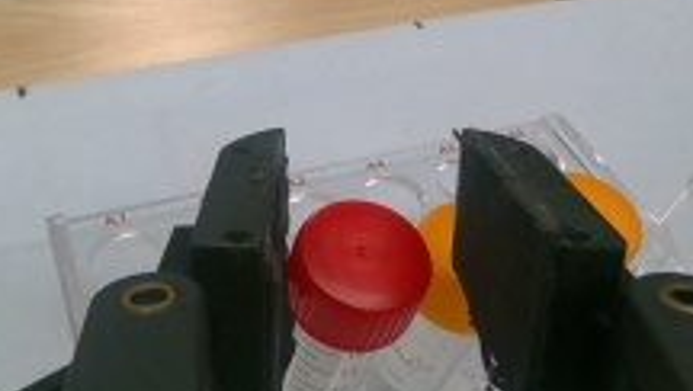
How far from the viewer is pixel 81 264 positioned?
16.0 cm

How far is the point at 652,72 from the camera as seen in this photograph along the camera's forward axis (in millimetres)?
380

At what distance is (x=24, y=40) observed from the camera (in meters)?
0.340

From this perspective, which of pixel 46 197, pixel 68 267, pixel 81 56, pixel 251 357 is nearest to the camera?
pixel 251 357

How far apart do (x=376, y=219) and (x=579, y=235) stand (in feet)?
0.093

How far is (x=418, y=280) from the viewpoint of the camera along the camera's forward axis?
0.091 metres

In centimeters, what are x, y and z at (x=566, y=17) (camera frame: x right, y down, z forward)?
(12.4, -10.1, 40.0)

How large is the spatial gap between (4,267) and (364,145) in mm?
151

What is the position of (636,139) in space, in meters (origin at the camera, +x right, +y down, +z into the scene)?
(0.138, -0.027, 0.340)

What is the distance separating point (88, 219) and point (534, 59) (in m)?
0.269

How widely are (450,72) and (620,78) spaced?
0.307 feet

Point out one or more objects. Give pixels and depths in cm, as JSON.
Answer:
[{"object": "red-capped tube", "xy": [360, 267], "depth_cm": 9.0}]

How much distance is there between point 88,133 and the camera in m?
0.281

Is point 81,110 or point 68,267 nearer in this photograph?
point 68,267

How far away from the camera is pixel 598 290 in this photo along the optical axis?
0.250 feet

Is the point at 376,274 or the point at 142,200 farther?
the point at 142,200

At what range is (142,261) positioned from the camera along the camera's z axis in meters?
0.166

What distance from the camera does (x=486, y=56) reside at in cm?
36.3
